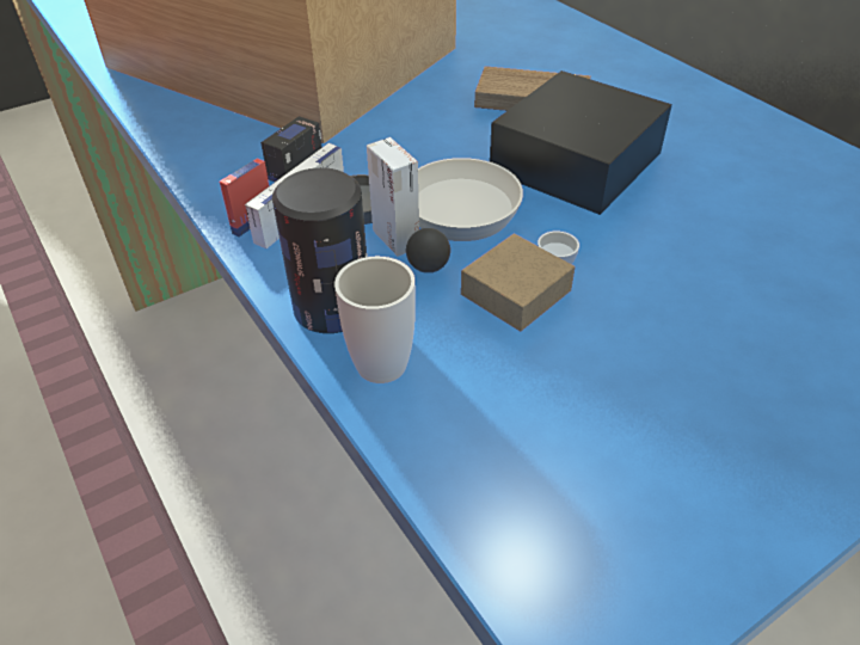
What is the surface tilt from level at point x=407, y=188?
90°
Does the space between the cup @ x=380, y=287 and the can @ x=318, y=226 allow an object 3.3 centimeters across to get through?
no
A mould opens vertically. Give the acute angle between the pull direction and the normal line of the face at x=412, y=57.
90°
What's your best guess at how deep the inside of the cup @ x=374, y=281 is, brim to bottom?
8.3 centimeters
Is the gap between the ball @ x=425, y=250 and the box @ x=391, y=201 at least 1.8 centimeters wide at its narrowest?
no
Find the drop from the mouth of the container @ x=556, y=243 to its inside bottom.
1.1 centimeters
